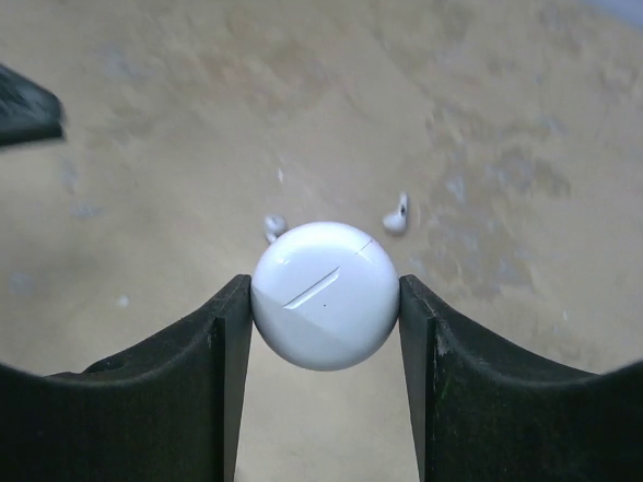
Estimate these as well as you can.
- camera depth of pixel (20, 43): 16.3 inches
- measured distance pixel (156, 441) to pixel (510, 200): 12.6 inches
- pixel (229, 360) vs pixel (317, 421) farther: Pixel (317, 421)
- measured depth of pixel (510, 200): 13.0 inches
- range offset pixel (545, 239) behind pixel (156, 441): 9.9 inches
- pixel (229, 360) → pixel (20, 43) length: 18.3 inches
